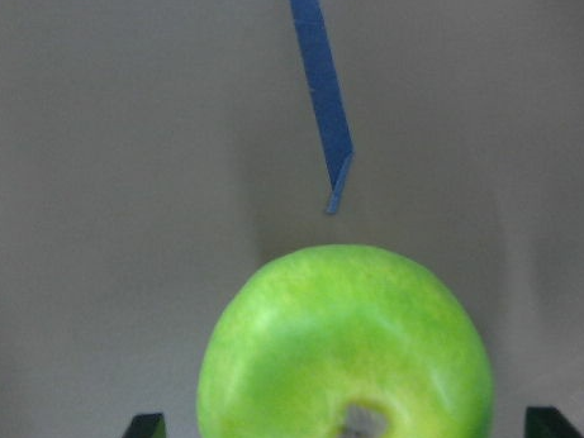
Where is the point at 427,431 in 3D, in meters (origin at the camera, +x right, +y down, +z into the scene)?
(0.031, 0.049, 0.136)

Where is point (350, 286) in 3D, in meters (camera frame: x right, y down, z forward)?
(0.014, 0.017, 0.144)

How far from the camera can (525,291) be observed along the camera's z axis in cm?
19.2

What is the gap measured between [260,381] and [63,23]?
148mm

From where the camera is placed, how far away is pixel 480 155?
0.19 meters

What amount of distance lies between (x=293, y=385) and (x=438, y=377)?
0.112ft

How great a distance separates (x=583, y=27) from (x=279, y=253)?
0.12m

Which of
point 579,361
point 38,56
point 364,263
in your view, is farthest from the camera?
point 38,56

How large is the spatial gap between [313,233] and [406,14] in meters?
0.08

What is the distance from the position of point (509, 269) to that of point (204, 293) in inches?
4.06

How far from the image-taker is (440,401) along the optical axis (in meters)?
0.14

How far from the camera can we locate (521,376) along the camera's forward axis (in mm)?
193

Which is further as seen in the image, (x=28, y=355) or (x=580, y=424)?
(x=28, y=355)

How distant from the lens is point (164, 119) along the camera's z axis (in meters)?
0.21

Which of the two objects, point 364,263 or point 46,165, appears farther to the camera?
point 46,165

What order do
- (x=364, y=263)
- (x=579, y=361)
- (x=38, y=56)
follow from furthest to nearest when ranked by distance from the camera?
1. (x=38, y=56)
2. (x=579, y=361)
3. (x=364, y=263)

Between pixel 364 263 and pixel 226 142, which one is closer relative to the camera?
pixel 364 263

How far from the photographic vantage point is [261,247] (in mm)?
203

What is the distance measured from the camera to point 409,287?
14.6 cm

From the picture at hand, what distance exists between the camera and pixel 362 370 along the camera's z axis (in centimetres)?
13.7

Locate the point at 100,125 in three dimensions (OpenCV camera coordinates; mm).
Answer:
(-68, -33, 209)

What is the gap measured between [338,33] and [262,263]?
0.269ft

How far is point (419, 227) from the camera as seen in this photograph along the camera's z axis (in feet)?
0.64
